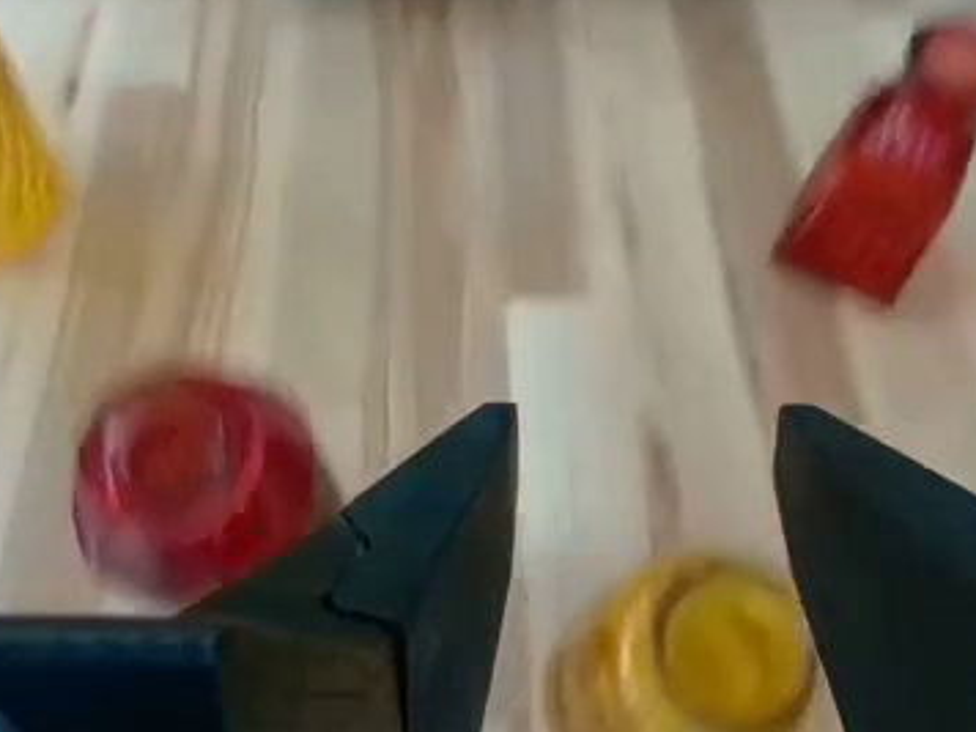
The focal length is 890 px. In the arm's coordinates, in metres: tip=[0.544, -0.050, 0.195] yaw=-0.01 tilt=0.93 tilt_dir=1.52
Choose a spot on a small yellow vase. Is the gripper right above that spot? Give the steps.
Small yellow vase: pixel (689, 645)
Spot straight below the gripper: (575, 695)
Gap right in the picture ~ 0.019 m
Gap up in the picture ~ -0.005 m (as if seen from straight overhead; perspective puts the point's pixel above the landing spot)
Picture right, in the arm's axes = (cos(yaw), sin(yaw)) = (cos(-0.01), sin(-0.01)) = (1.000, -0.010)
Picture up, in the arm's axes = (-sin(yaw), cos(yaw)) = (0.010, 1.000)
Move = gap right * picture right + gap up * picture up = 0.019 * (1.000, -0.010) + (-0.005) * (0.010, 1.000) = (0.019, -0.005) m
New position = tip + move = (0.544, -0.050) + (0.019, -0.005) = (0.563, -0.055) m
Length of the move = sqrt(0.019**2 + (-0.005)**2) = 0.01965 m
Lined up (within 0.02 m)? 0.01965 < 0.02, so yes
